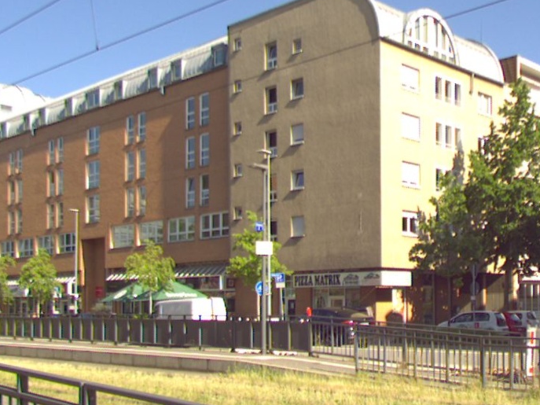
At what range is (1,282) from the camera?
217ft

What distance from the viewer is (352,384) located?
45.4 feet

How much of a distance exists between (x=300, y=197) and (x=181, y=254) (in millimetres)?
13187

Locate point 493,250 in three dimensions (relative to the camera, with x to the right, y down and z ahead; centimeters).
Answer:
(1236, 251, 4237)

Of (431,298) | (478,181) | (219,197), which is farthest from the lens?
(219,197)

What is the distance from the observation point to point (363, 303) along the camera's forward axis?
44596 mm

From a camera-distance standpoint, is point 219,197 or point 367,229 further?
point 219,197

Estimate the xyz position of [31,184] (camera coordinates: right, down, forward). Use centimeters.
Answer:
(-2142, -146, 7460)

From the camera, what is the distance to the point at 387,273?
147ft

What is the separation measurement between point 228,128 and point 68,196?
2252 centimetres

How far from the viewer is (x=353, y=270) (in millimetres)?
43767

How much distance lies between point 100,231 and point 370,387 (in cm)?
5405

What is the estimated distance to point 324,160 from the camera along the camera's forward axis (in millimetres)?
46159

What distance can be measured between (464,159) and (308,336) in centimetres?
3274

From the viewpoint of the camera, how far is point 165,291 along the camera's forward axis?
4944 centimetres

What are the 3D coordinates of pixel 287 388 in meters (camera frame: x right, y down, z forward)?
(0.31, 3.28, 14.11)

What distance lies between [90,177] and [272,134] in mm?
26257

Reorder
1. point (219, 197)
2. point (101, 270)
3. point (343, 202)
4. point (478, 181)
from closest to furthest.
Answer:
point (478, 181) → point (343, 202) → point (219, 197) → point (101, 270)

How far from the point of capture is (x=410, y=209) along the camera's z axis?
44486 mm

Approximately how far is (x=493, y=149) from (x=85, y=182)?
36.1m

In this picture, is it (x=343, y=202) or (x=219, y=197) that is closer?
(x=343, y=202)

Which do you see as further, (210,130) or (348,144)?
(210,130)

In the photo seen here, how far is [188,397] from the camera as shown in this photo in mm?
12851
